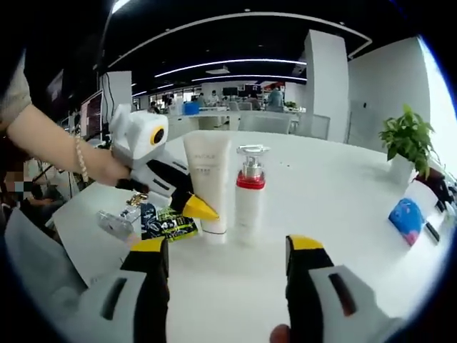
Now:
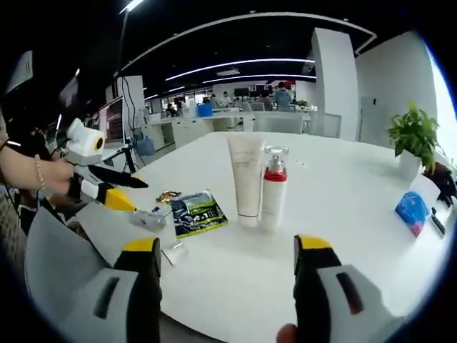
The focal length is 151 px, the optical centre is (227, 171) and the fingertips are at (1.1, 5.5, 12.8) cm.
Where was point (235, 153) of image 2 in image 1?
[193, 157]
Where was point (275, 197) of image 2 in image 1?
[250, 207]
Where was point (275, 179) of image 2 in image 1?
[250, 185]
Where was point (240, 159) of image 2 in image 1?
[199, 164]
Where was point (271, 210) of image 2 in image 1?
[246, 222]
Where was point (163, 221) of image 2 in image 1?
[129, 228]
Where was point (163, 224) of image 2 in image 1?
[130, 231]
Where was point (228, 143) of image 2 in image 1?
[185, 145]
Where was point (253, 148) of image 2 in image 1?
[215, 151]
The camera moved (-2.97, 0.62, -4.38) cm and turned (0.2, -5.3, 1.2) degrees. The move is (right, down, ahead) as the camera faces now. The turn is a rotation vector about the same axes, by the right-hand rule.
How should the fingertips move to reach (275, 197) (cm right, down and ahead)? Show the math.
Match in image 1: (250, 207)
Lens distortion: too large to triangulate
Depth by eye ~ 24.0 cm
Right of the camera ~ 8.2 cm
Down from the camera ~ 4.4 cm
Offset = (right, down, depth) - fingertips = (8.2, 4.4, 24.0) - (1.1, 5.5, 12.8) = (7.1, -1.1, 11.2) cm
Between the fingers? no
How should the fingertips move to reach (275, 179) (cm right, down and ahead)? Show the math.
Match in image 1: (250, 185)
Lens distortion: too large to triangulate
Depth by eye ~ 22.8 cm
Right of the camera ~ 7.7 cm
Down from the camera ~ 1.2 cm
Offset = (right, down, depth) - fingertips = (7.7, 1.2, 22.8) - (1.1, 5.5, 12.8) = (6.6, -4.3, 10.0) cm
Between the fingers? no
